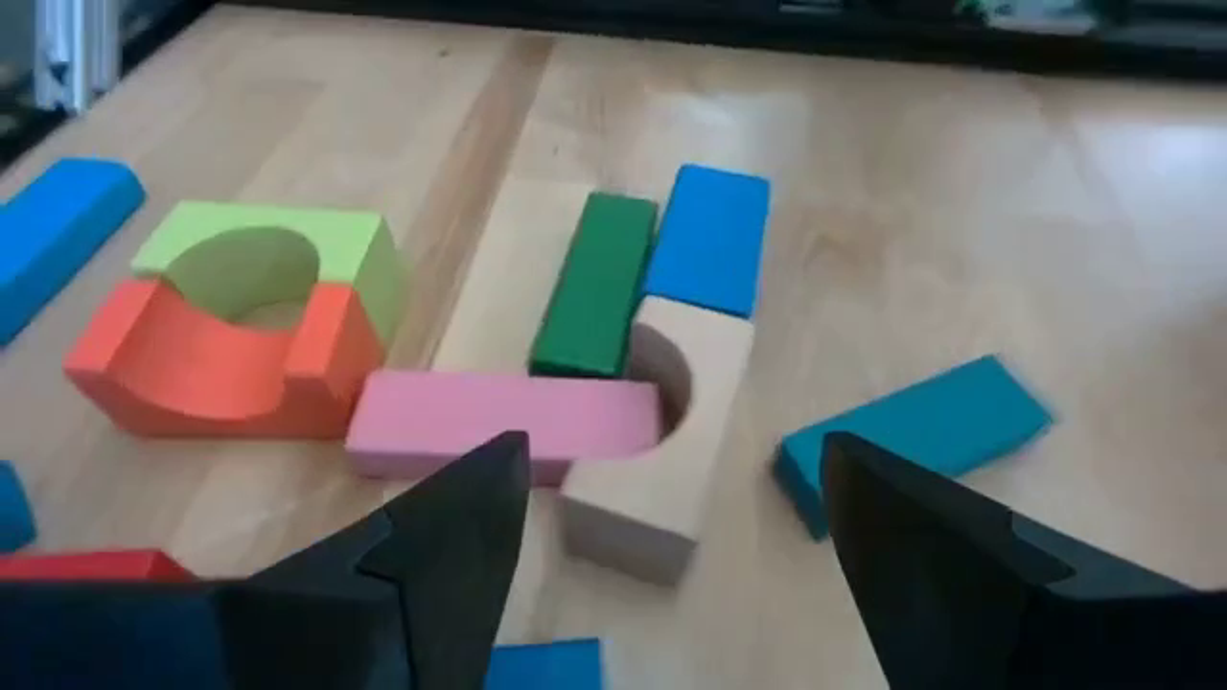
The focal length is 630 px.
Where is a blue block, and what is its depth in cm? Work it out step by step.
Location: (710, 234)
Endpoints: (662, 225), (761, 250)
Size in pixels = √((761 − 662)² + (250 − 225)²) = 102 px
Real size ≈ 2.9 cm
Depth = focal length × real size ÷ size in pixels = 630 × 2.9 ÷ 102 = 17.9 cm
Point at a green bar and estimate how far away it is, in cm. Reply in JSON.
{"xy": [597, 284], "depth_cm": 18.1}
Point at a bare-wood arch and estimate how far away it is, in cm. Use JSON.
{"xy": [660, 460], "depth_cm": 13.1}
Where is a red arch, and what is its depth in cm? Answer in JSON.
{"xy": [202, 365], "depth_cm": 16.0}
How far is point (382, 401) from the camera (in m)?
0.155
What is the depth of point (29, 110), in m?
0.257
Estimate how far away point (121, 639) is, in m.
0.037
